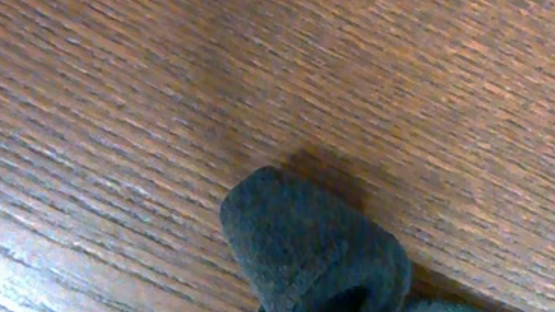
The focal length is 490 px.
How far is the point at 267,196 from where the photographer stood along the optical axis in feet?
0.321

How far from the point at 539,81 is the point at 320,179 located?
4.9 centimetres

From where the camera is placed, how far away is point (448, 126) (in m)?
0.098

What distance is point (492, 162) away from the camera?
0.317 ft

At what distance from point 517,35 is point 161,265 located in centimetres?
8.7

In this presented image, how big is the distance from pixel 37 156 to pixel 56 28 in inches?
1.04

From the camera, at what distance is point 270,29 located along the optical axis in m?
0.101

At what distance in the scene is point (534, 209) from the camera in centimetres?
9.6

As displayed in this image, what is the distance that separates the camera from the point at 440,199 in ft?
0.322

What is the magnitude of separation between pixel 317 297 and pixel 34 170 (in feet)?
0.208

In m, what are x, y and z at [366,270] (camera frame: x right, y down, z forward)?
(0.017, 0.022, 0.093)

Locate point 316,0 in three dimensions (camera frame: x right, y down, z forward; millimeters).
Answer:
(8, -31, 100)

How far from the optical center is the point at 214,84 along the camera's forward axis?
10.3 cm

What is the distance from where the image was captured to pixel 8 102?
0.108 metres

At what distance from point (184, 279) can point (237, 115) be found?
36mm

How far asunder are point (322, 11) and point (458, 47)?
2.9cm

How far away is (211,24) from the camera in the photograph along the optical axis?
4.04 inches

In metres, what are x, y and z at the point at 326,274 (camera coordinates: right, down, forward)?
(0.010, 0.023, 0.093)
